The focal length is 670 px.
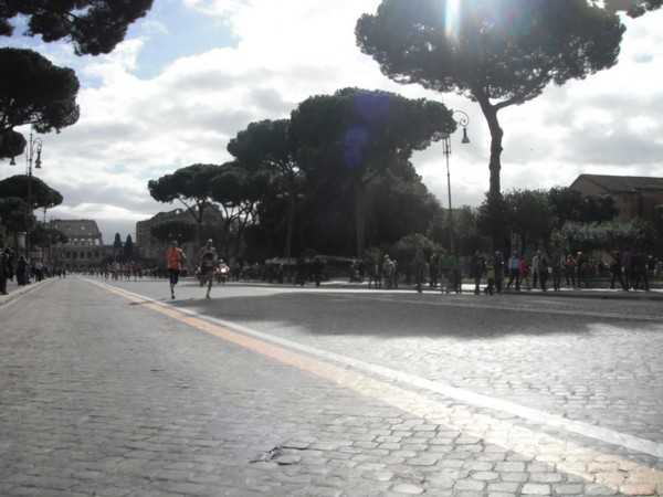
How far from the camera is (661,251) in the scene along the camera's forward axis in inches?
2343

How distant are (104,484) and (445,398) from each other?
2.48 meters

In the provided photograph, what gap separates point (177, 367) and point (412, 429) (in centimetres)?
312

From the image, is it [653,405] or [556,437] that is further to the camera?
[653,405]

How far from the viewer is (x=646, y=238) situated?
53.3 meters

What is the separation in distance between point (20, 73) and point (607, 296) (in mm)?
24581

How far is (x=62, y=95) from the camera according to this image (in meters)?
30.3

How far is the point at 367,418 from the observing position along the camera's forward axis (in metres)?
4.16

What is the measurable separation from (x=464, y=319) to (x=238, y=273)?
51.8 m

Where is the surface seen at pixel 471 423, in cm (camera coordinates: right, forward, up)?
(83, 393, -104)

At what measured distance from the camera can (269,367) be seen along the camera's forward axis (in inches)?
246

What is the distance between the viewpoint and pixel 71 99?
3180 cm

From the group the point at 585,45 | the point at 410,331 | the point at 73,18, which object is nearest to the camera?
the point at 410,331

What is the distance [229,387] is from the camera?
17.3 ft

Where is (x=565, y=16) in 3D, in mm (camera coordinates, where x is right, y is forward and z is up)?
(9608, 27359, 9563)

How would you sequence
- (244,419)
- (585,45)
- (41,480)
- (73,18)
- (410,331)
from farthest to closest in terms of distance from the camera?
1. (585,45)
2. (73,18)
3. (410,331)
4. (244,419)
5. (41,480)

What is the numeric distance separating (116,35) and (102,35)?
46 cm

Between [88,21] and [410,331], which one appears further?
[88,21]

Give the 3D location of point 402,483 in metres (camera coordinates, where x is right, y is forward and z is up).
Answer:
(0.32, 2.96, -1.04)

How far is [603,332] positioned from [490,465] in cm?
610

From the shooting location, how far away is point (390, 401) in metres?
4.62

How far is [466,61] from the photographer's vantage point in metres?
29.7

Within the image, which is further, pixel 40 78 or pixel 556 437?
pixel 40 78
